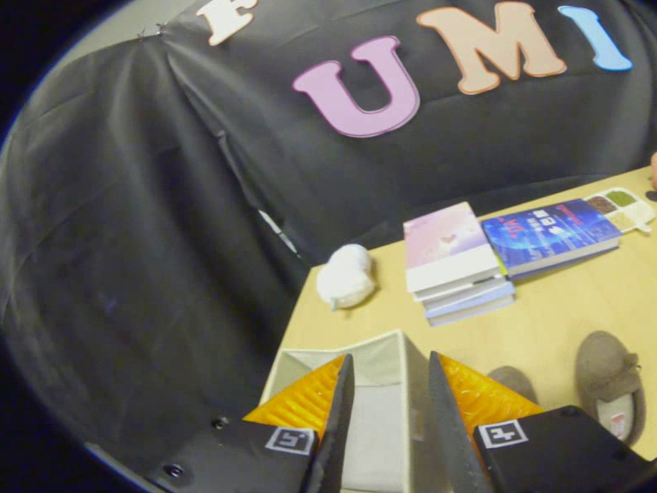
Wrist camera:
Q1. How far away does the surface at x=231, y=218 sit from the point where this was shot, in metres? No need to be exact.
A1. The camera is 0.82 m from the surface at x=231, y=218.

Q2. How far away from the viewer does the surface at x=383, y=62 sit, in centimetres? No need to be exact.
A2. About 56 cm.

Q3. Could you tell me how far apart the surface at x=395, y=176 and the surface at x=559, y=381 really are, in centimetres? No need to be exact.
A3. It comes to 73 cm.

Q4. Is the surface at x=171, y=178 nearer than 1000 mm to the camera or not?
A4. yes

